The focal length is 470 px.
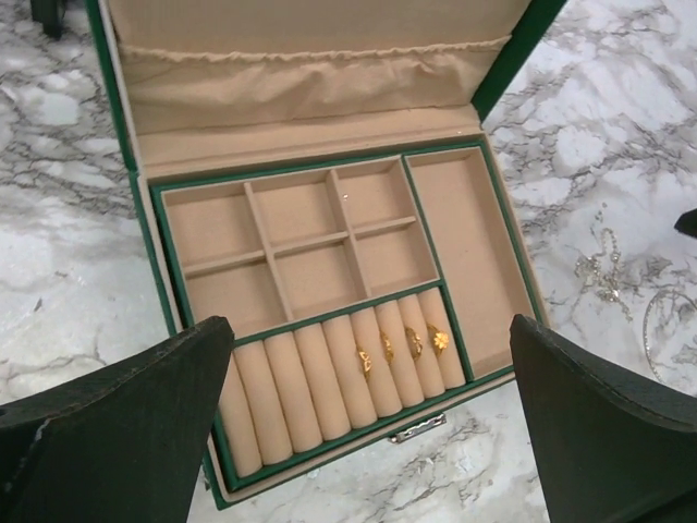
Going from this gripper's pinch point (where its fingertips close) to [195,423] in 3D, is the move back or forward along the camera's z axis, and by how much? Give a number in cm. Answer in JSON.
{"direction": "back", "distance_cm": 2.5}

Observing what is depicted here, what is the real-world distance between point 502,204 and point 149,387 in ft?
0.89

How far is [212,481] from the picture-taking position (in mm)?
227

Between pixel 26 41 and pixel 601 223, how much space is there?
1.517 feet

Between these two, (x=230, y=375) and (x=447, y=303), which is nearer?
(x=230, y=375)

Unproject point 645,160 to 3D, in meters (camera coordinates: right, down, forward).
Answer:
(0.315, -0.107, 0.472)

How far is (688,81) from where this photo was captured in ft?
1.74

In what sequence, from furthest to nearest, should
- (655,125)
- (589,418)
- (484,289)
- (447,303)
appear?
(655,125), (484,289), (447,303), (589,418)

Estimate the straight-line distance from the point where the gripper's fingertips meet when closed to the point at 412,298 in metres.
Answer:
0.14

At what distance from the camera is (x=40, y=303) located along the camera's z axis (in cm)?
27.2

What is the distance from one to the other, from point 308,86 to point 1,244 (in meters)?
0.19

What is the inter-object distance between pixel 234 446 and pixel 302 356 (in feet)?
0.18

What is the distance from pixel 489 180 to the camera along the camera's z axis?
32.2 cm

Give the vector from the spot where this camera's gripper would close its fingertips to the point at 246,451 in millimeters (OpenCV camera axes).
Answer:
(-57, 73, 87)

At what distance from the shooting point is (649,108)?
1.617 feet

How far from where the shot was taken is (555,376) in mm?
104

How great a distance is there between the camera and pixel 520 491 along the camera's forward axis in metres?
0.34

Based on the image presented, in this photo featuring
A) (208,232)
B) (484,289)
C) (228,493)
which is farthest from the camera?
(484,289)

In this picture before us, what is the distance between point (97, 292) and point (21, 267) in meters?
0.04

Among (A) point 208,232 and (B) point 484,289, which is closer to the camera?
(A) point 208,232

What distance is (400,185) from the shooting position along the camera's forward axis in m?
0.30

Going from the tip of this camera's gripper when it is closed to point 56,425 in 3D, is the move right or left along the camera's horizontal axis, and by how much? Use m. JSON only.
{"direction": "left", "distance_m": 0.051}

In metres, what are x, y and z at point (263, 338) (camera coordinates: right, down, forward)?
(-0.044, 0.040, 0.249)

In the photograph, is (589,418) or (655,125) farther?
(655,125)

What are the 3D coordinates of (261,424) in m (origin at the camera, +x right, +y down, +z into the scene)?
(-0.043, 0.082, 0.242)

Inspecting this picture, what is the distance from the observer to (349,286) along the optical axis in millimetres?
284

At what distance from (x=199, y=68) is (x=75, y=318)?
0.513 feet
